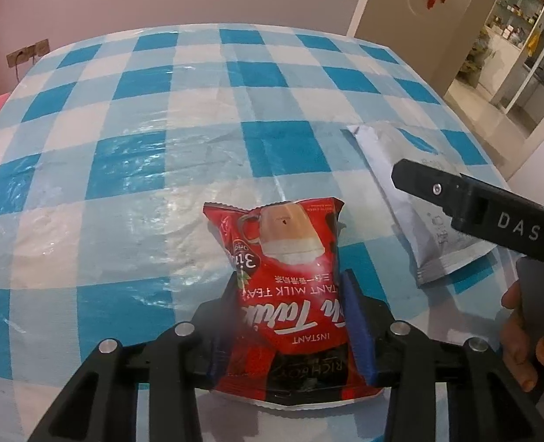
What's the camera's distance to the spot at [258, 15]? 40.4 in
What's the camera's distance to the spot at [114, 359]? 2.4 in
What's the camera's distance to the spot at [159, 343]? 2.7 in
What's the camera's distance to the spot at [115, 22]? 33.2 in
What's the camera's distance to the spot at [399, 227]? 6.5 in
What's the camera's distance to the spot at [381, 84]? 11.0 in
